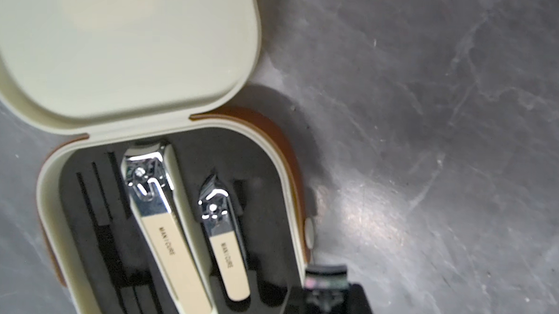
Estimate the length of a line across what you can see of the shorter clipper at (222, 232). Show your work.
Actual size ≈ 5.8 cm
Endpoints: (208, 176), (240, 302)
Size in the image = √((240 - 208)² + (302 - 176)²) = 130 px
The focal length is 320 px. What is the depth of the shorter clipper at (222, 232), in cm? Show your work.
Distance = focal length × actual size / size in the image = 320 × 5.8 / 130 = 14.3 cm
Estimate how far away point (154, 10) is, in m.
0.119
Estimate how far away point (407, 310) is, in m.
0.154
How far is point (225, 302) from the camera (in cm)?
14.2
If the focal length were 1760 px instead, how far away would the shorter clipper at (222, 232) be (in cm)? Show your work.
Distance = focal length × actual size / size in the image = 1760 × 5.8 / 130 = 78.5 cm
